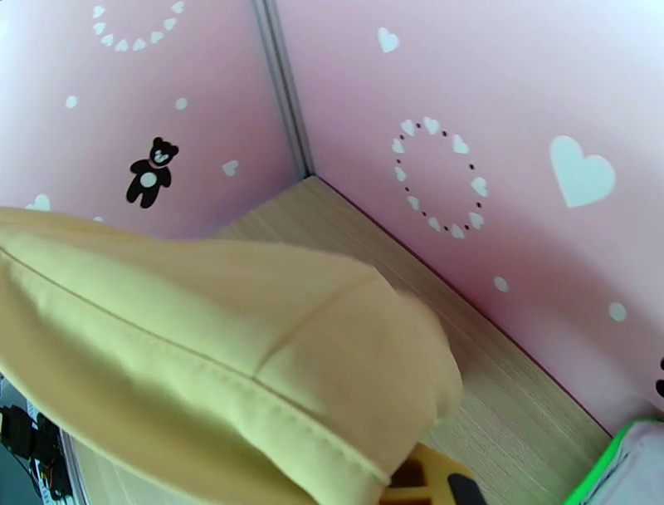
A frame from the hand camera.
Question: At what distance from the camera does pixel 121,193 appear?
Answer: 22.1 in

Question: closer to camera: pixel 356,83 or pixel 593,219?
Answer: pixel 593,219

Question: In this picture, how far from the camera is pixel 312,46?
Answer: 19.2 in

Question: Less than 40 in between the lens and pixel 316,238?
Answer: yep

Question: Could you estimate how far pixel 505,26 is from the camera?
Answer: 8.7 in

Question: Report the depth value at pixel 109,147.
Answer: 19.6 in

